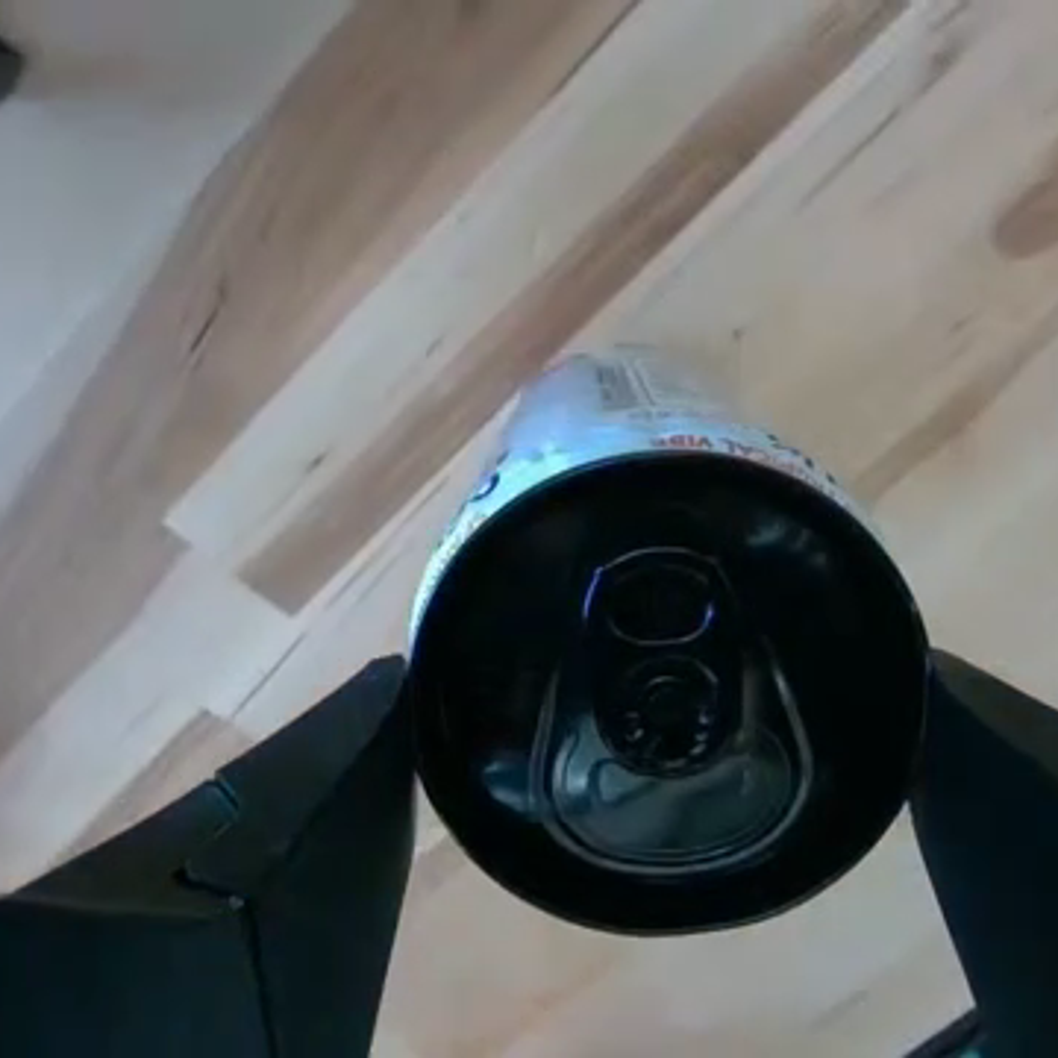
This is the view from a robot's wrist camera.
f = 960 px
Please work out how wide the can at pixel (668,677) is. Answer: 5.5 cm.
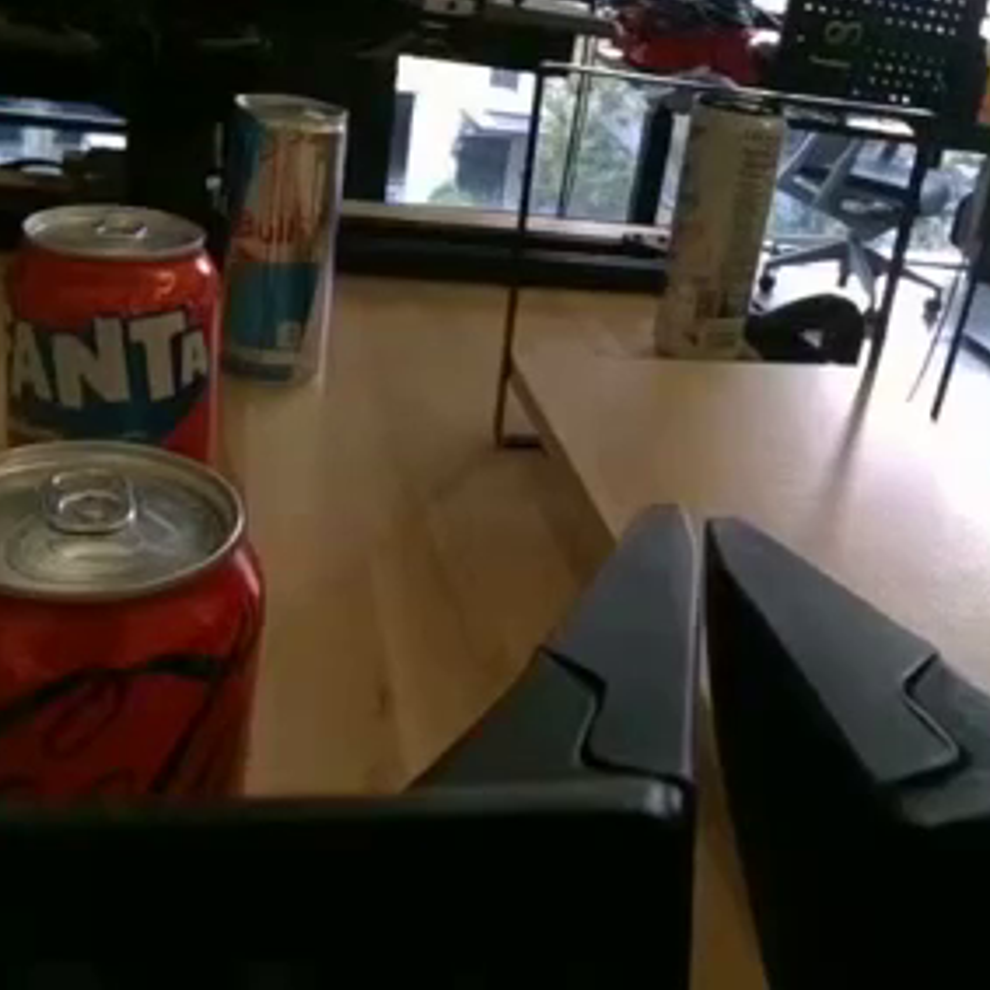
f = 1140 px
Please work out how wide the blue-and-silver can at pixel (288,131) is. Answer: 4.7 cm.
